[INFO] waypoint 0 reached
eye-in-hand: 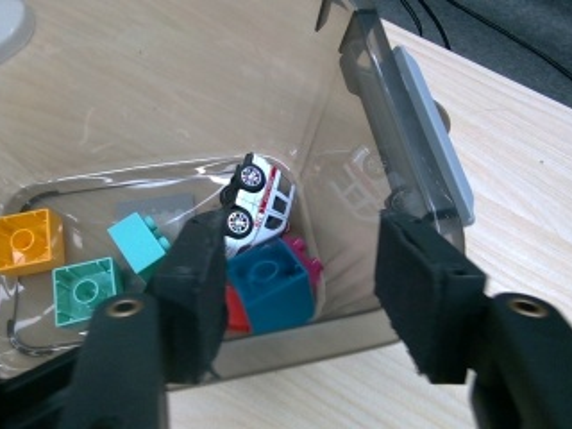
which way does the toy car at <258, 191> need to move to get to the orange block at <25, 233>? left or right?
Left.

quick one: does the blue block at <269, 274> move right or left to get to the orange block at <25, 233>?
Left.

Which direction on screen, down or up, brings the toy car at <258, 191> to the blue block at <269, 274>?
Down.

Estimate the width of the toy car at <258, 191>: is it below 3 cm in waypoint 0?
No.

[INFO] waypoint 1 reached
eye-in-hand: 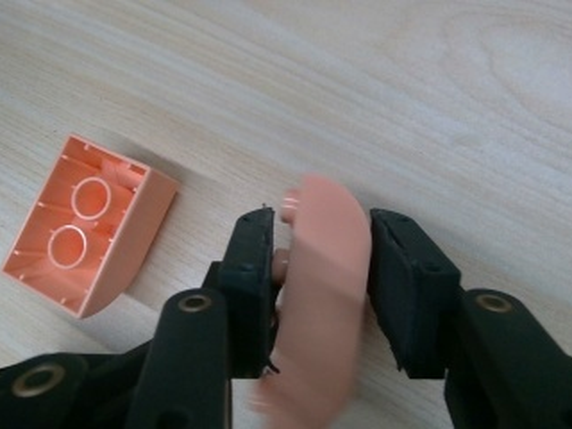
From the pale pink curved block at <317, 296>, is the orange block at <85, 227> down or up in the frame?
Up.

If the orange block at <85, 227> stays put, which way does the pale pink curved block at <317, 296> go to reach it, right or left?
Left.

